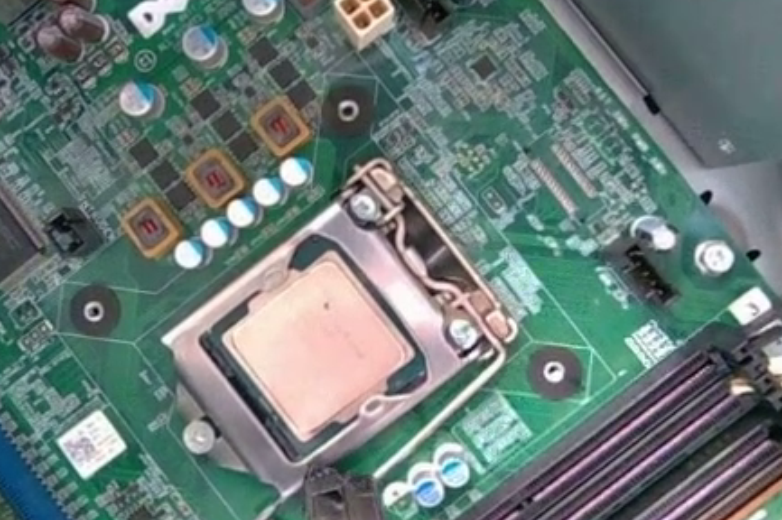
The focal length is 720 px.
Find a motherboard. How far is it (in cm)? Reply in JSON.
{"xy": [286, 199], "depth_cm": 16.5}
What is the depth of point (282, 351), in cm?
16.0
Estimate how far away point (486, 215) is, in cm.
16.4
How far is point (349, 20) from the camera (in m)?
0.154
